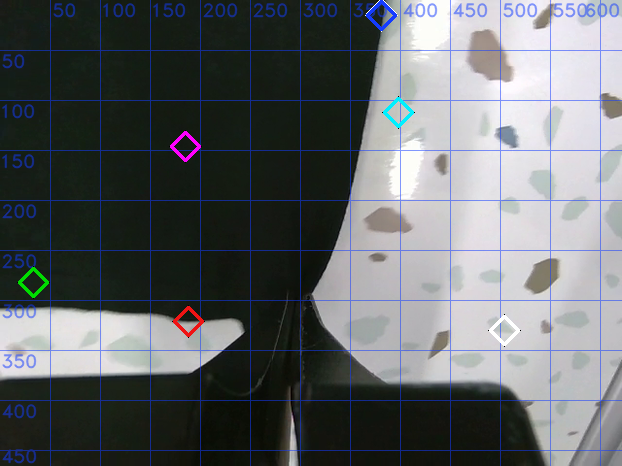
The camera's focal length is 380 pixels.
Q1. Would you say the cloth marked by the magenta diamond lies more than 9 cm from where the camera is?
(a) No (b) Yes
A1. b

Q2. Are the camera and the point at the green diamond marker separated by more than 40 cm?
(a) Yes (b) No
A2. b

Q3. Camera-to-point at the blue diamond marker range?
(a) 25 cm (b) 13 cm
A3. b

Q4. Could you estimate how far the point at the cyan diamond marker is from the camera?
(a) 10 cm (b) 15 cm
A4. b

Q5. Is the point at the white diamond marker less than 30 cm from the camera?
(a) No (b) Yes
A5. b

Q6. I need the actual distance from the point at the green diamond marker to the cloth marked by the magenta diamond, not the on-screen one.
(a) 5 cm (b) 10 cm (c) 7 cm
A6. b

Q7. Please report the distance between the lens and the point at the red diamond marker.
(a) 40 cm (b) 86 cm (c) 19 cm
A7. c

